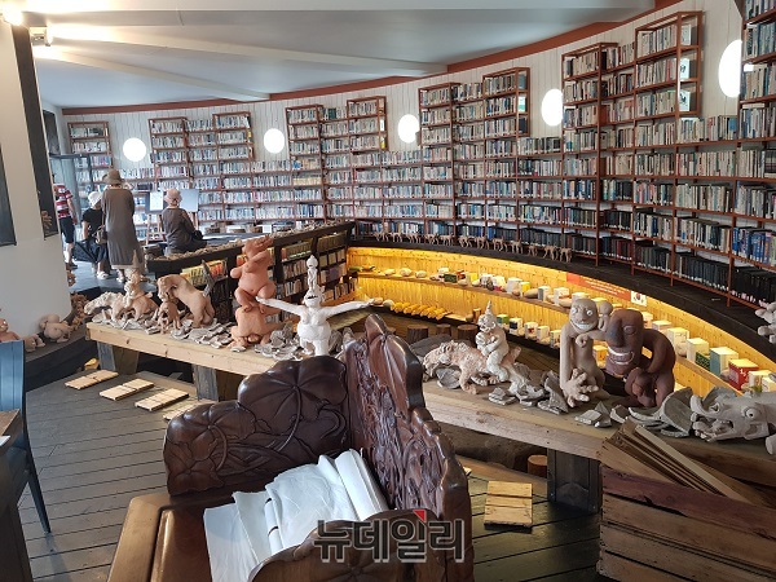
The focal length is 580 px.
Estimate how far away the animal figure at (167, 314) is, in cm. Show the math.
Edges: (167, 299), (167, 332)
Actual size: about 24.8 cm
Size in pixels = 332 - 299 = 33 px
Distance from the camera = focal length * actual size / size in pixels = 580 * 24.8 / 33 = 435.9 cm
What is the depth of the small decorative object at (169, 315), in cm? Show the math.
Edges: (167, 298), (167, 332)
Actual size: about 25.4 cm
Size in pixels = 332 - 298 = 34 px
Distance from the camera = focal length * actual size / size in pixels = 580 * 25.4 / 34 = 433.3 cm
